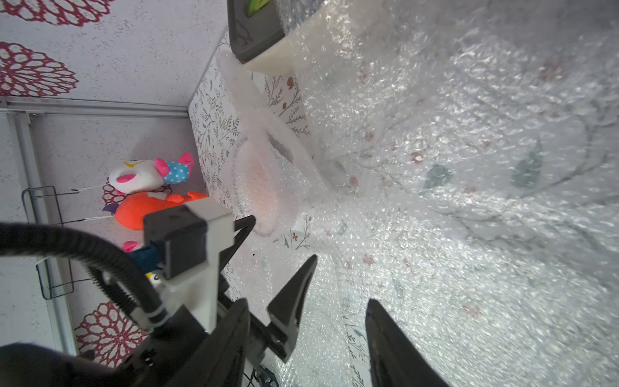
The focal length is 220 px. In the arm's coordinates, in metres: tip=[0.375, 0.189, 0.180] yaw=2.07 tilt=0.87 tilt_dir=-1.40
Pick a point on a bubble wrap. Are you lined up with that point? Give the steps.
Bubble wrap: pixel (461, 98)
Going straight down, the gripper lands at: (440, 221)
Error right in the picture: about 0.004 m
Error up in the picture: about 0.101 m
Picture right, in the arm's axes = (cos(yaw), sin(yaw)) = (cos(2.07), sin(2.07)) = (-0.479, 0.878)
Picture up, in the arm's axes = (-sin(yaw), cos(yaw)) = (-0.878, -0.479)
Move = error right * picture right + error up * picture up = 0.004 * (-0.479, 0.878) + 0.101 * (-0.878, -0.479) = (-0.091, -0.045) m
New position = tip + move = (0.375, 0.189) + (-0.091, -0.045) = (0.284, 0.144) m
Distance to move = sqrt((-0.091)^2 + (-0.045)^2) = 0.102 m
Lined up (within 0.02 m)? 0.102 >= 0.02, so no
